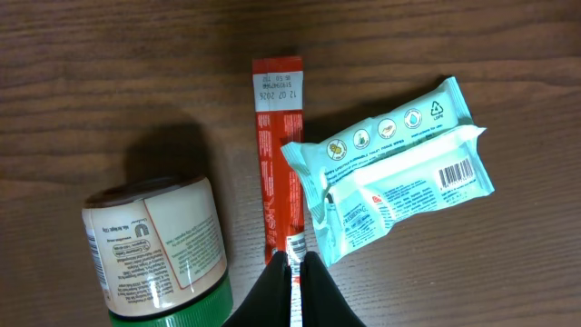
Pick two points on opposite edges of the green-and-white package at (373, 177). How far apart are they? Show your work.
Actual size ≈ 12.5 cm
Edge pixels: (307, 205), (476, 136)
Size in pixels = √((476 − 307)² + (205 − 136)²) = 183 px
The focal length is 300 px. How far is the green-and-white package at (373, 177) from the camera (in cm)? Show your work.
Distance from the camera = focal length × actual size ÷ size in pixels = 300 × 12.5 ÷ 183 = 20.5 cm
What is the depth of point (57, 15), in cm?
18.6
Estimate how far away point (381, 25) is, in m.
0.199
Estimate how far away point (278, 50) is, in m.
0.197
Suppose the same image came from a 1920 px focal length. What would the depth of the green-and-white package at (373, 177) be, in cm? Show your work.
Distance from the camera = focal length × actual size ÷ size in pixels = 1920 × 12.5 ÷ 183 = 131.1 cm
